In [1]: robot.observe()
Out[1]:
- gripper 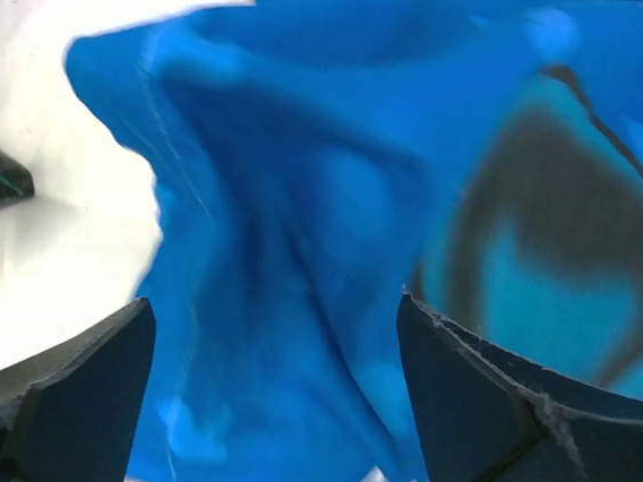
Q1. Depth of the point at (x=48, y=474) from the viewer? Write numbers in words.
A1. Eight centimetres

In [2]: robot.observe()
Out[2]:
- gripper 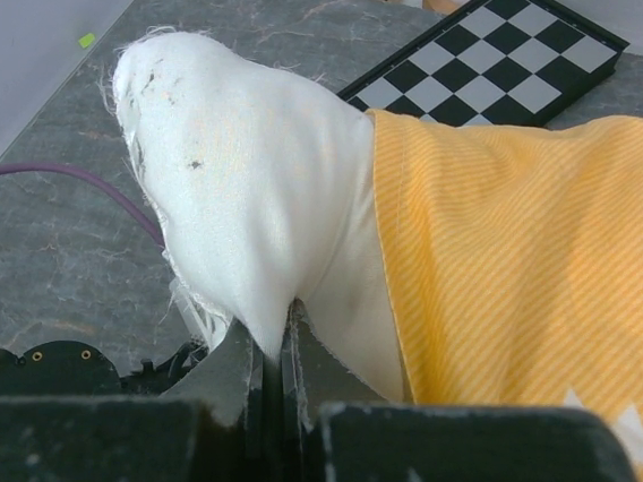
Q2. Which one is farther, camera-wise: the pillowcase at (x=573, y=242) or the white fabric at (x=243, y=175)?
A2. The pillowcase

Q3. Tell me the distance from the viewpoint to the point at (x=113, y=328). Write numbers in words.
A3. Fifty centimetres

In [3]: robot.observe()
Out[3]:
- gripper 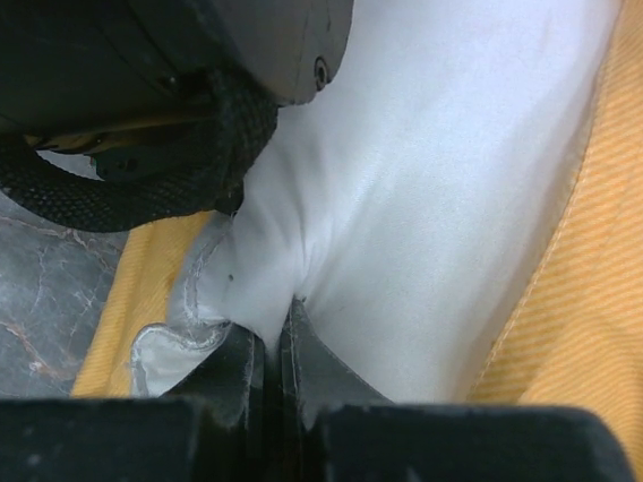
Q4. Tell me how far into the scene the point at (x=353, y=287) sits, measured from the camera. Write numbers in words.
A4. Fourteen centimetres

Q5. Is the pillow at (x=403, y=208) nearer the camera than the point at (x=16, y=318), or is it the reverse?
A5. The pillow at (x=403, y=208)

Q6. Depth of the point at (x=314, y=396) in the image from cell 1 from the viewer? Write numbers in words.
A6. Twenty-one centimetres

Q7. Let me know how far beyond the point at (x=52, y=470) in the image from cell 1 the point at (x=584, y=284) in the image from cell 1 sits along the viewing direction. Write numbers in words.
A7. Fifteen centimetres

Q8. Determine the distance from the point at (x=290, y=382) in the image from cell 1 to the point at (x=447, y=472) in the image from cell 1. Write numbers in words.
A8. Eleven centimetres

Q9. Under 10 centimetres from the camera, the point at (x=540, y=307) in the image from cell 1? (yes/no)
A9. No

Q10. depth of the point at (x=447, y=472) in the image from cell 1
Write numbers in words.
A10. Eleven centimetres

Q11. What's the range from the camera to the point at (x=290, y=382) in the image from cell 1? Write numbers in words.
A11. Twenty centimetres

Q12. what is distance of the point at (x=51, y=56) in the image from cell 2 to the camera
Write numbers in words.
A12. Seventy-three centimetres

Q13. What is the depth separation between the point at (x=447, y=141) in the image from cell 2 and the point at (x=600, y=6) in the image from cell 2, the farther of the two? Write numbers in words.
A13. Thirty-nine centimetres

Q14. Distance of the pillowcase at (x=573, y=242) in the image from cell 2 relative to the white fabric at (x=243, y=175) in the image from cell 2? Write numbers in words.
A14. Ten centimetres

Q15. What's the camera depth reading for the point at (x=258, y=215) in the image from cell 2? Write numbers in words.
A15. Thirteen centimetres

